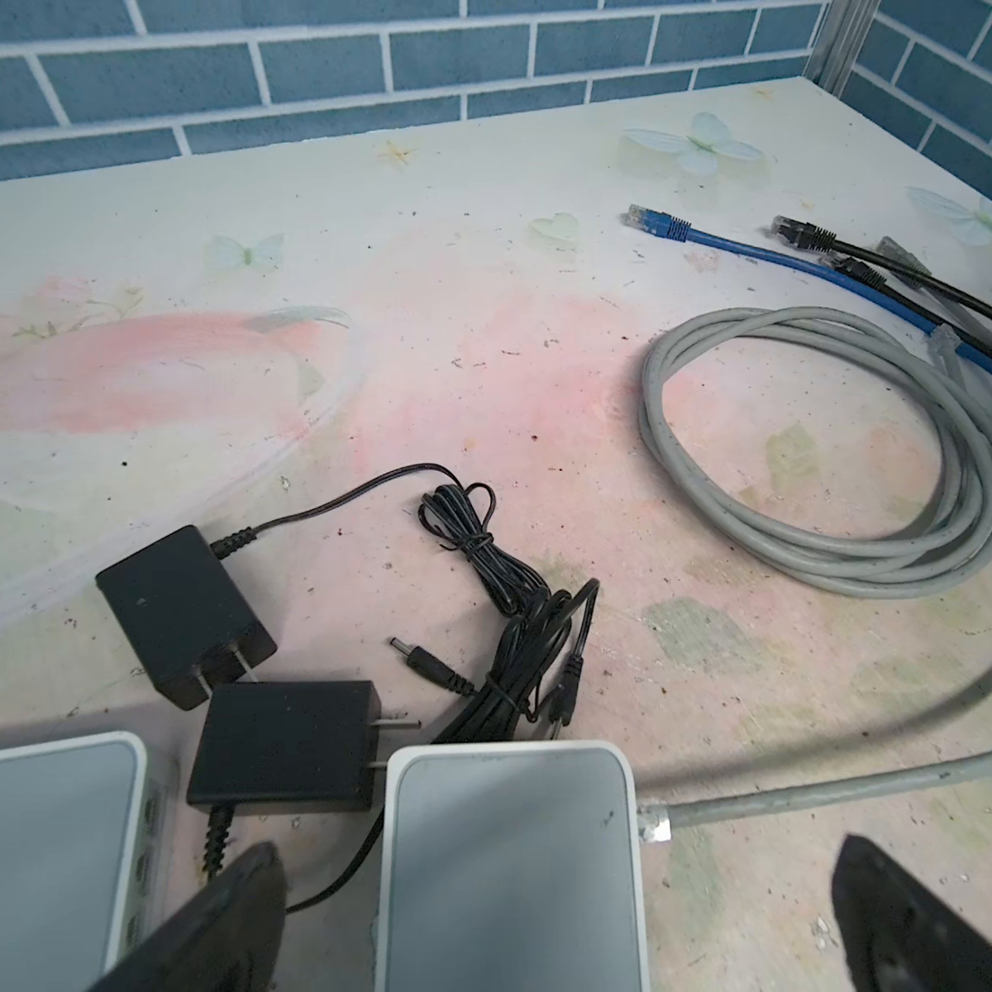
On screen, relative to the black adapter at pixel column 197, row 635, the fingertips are lower.
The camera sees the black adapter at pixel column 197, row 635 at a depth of 186 mm.
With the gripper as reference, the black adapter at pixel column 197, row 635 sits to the left.
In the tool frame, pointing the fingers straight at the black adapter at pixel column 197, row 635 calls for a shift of 117 mm left and 22 mm down.
